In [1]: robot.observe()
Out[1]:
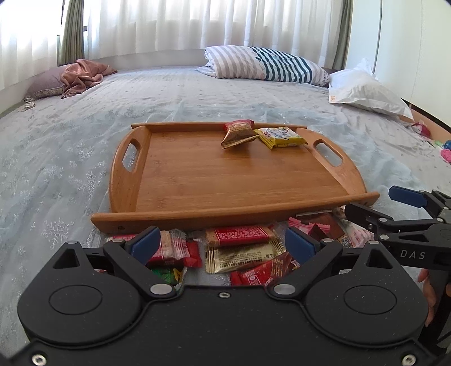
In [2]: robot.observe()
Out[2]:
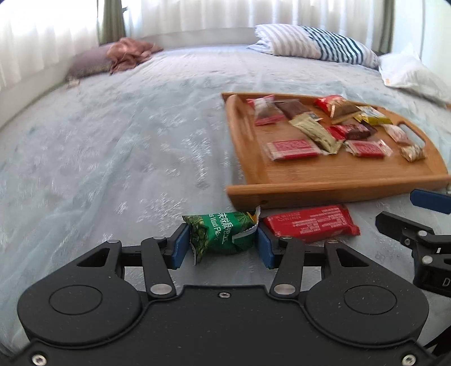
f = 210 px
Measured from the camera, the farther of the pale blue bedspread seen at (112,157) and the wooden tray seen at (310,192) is the pale blue bedspread.
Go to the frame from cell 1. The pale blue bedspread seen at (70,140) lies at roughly 33.5 cm from the camera.
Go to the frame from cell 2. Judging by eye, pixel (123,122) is 32.1 cm from the camera.
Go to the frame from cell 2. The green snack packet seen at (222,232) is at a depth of 13.2 cm.
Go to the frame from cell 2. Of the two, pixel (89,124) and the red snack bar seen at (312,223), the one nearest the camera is the red snack bar seen at (312,223).
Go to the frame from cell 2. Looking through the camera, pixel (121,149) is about 25.7 cm away.
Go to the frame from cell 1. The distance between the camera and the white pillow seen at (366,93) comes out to 84.0 cm.
